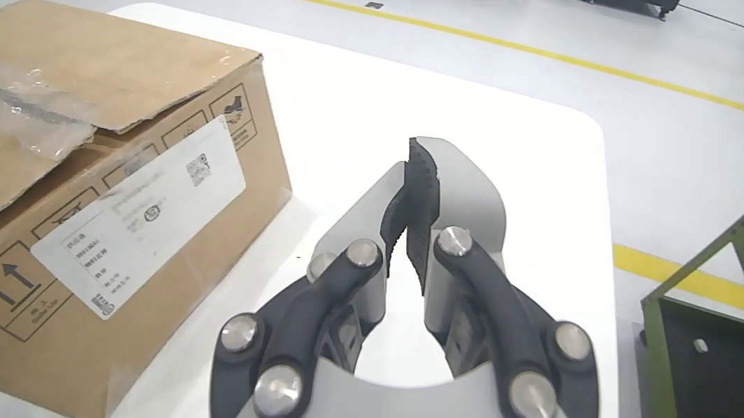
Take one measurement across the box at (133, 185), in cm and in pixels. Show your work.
True size ≈ 27.3 cm
Edges: (133, 21), (133, 383)
Size in the image = 383 - 21 = 362 px
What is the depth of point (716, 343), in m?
0.835
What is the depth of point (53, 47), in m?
0.231
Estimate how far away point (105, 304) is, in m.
0.195
